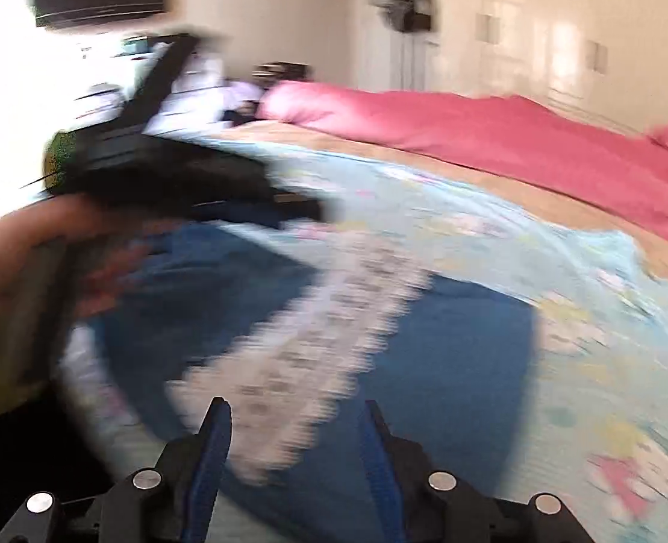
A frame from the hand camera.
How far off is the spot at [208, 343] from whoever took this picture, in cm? 23.1 cm
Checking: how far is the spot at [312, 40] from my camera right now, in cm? 267.3 cm
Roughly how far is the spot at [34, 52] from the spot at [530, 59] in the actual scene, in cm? 290.2 cm
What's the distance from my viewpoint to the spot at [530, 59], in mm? 2029 mm
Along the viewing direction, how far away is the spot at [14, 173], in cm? 109.8 cm
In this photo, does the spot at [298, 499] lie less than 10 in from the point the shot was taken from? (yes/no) Yes
